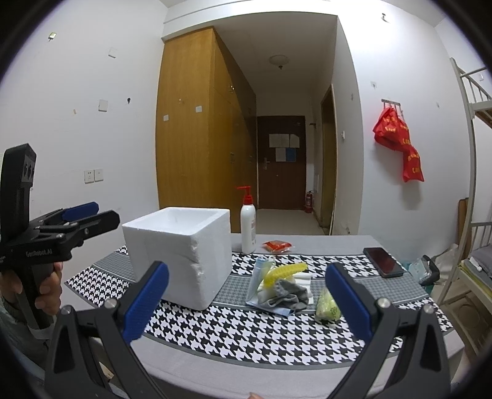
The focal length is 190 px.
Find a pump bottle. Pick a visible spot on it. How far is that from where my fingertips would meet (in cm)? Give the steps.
Where the fingertips would meet: pixel (248, 260), depth ≈ 12.9 cm
Pump bottle: pixel (248, 227), depth ≈ 53.5 cm
Ahead = object depth − fingertip depth = 53.5 − 12.9 = 40.6 cm
Right of the fingertips ≈ 0.5 cm
Down from the fingertips ≈ 1.7 cm
Distance = √(ahead² + right² + down²) = √(40.6² + 0.5² + 1.7²) = 40.6 cm
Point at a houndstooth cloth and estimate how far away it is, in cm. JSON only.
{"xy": [246, 331], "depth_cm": 26.7}
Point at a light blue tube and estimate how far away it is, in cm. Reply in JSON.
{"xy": [258, 273], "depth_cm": 33.3}
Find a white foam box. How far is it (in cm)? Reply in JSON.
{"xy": [181, 252], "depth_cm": 28.7}
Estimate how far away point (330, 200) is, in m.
2.737
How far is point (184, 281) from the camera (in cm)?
30.2
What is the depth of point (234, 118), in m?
2.217
